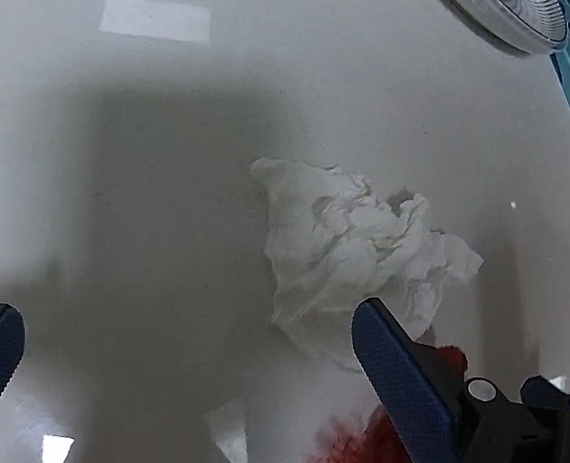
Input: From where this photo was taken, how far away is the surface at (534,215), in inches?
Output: The depth of the surface at (534,215) is 8.7 in.
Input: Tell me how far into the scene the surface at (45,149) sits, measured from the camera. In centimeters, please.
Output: The camera is separated from the surface at (45,149) by 12.9 cm.
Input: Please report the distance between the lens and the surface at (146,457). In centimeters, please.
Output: The distance between the lens and the surface at (146,457) is 12.4 cm.
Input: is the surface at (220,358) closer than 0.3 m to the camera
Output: yes
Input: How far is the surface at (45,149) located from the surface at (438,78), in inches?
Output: The straight-line distance between the surface at (45,149) and the surface at (438,78) is 7.9 in.
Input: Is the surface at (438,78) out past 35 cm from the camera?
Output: no
